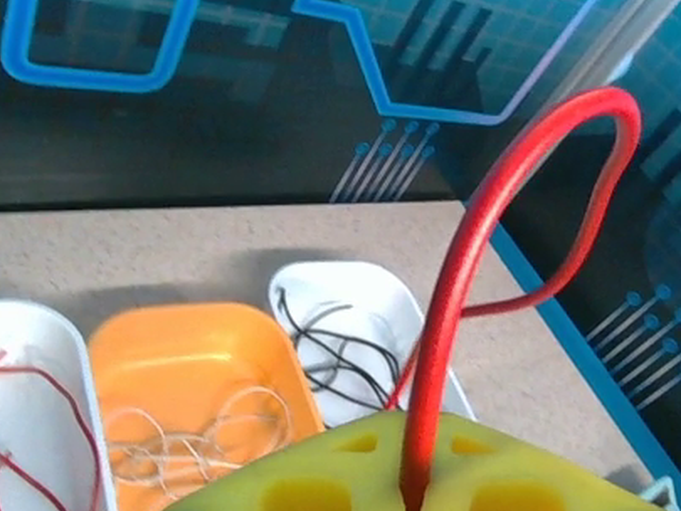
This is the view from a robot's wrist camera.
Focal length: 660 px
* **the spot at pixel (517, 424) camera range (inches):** 28.2
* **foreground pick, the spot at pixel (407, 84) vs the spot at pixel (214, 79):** spot at pixel (214, 79)
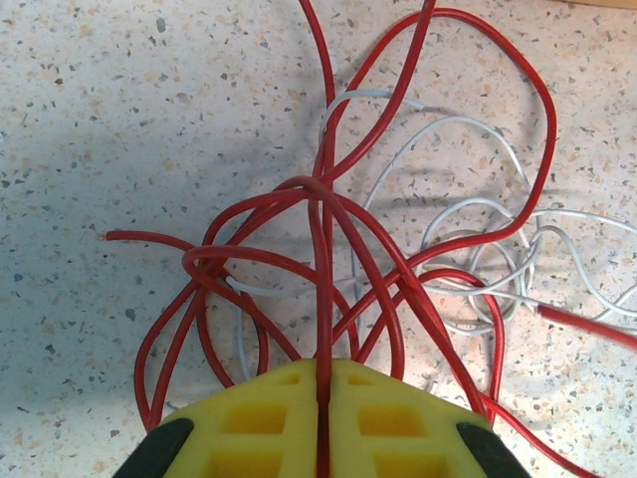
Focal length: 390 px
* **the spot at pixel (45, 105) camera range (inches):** 5.3
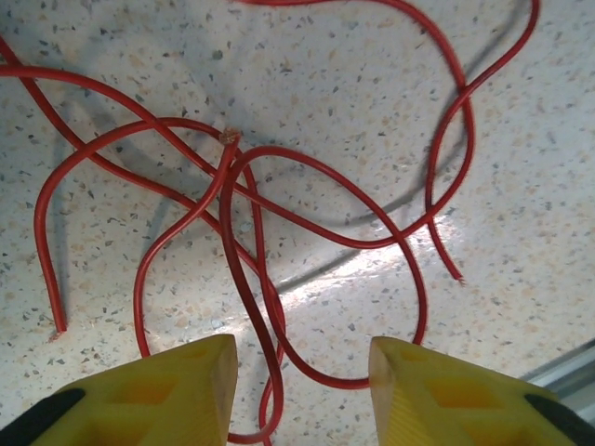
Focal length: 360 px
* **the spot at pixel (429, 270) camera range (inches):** 6.2
